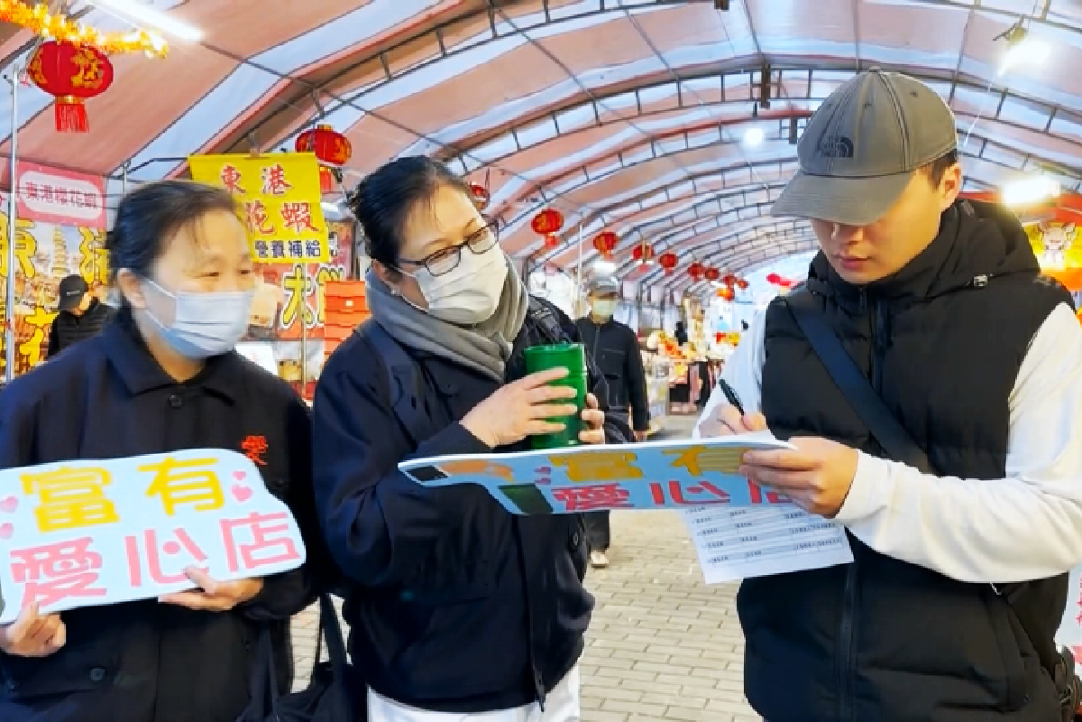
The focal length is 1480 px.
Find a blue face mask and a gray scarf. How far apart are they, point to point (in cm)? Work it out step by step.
Blue face mask: pixel (205, 320), depth ~ 237.0 cm
Gray scarf: pixel (453, 337), depth ~ 236.9 cm
Difference in the image plane ~ 39.8 cm
Depth difference = 237.0 - 236.9 = 0.1 cm
Straight-line distance = sqrt(difference in the image plane**2 + depth difference**2) = sqrt(39.8**2 + 0.1**2) = 39.8 cm
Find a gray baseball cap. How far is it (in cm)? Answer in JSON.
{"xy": [866, 148], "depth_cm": 203.7}
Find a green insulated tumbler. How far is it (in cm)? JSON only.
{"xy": [572, 379], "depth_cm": 220.0}
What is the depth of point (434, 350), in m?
2.346
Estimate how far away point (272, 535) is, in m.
2.303
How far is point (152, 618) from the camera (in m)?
2.297
